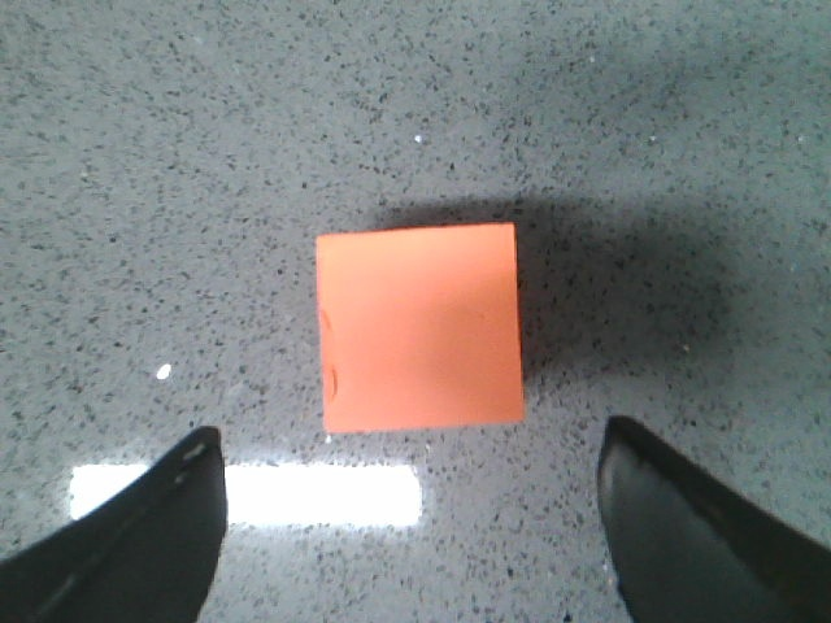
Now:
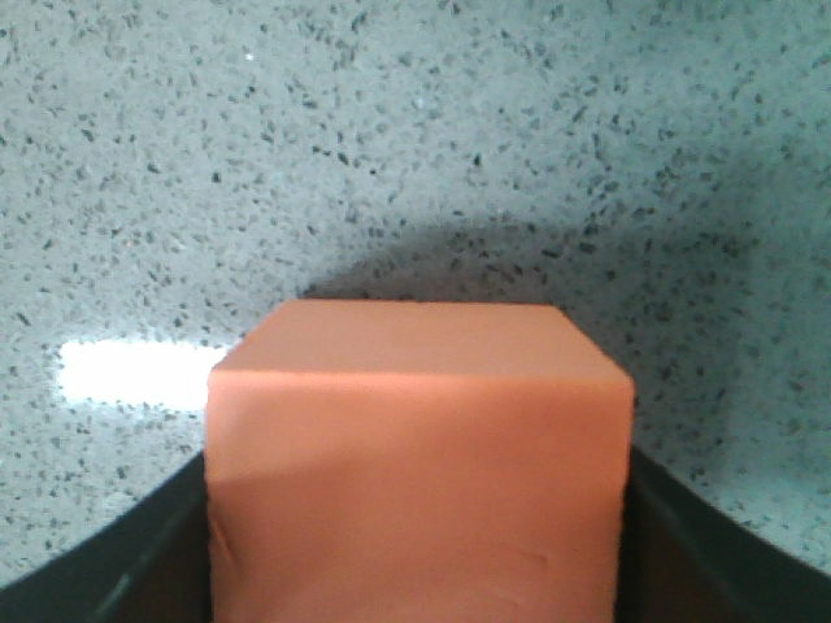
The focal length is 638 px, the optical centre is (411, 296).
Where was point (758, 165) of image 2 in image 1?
[610, 159]
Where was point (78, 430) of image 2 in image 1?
[216, 343]
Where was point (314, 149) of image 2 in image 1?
[360, 166]
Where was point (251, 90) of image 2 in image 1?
[322, 135]
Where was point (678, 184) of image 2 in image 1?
[567, 173]
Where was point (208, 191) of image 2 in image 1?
[298, 193]
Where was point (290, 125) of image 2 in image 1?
[345, 153]
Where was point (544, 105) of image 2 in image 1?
[487, 134]
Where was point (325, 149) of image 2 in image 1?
[366, 165]
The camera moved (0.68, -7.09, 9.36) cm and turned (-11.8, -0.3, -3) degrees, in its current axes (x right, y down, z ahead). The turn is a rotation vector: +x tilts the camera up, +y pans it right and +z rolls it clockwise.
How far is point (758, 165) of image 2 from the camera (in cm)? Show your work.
In image 1: (610, 159)
Lens distortion: small
Without the rotation = (610, 159) rotated by (11.8, 0.3, 3) degrees = (638, 25)
Disparity in y = 25 − 165 = -140 px
Pixels from centre = 25 − 296 = -271 px
Depth = (focal length × move down − pixels from centre × move ahead) / disparity = (638 × (-7.09) − (-271) × 9.36) / (-140) = (-4523.42 − (-2536.56)) / (-140) = -1986.86 / (-140) = 14.2 cm
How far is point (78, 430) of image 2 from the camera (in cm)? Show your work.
In image 1: (216, 343)
Lens distortion: small
Without the rotation = (216, 343) rotated by (11.8, 0.3, 3) degrees = (219, 201)
Disparity in y = 201 − 430 = -229 px
Pixels from centre = 201 − 296 = -95 px
Depth = (focal length × move down − pixels from centre × move ahead) / disparity = (638 × (-7.09) − (-95) × 9.36) / (-229) = (-4523.42 − (-889.2)) / (-229) = -3634.22 / (-229) = 15.9 cm
